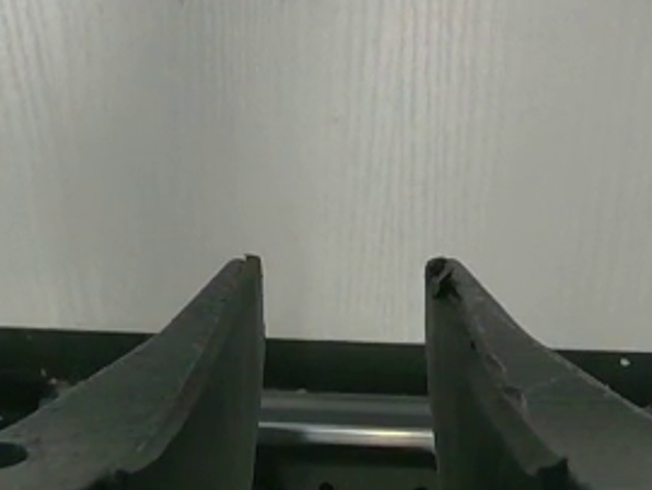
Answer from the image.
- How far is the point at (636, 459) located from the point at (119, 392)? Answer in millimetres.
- 49 millimetres
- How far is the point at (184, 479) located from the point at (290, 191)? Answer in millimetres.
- 258 millimetres
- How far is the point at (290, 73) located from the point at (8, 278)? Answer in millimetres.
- 141 millimetres
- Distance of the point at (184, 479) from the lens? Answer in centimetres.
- 8.0 centimetres
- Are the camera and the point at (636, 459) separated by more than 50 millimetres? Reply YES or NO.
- YES
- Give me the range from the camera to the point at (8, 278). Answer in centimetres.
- 36.5 centimetres
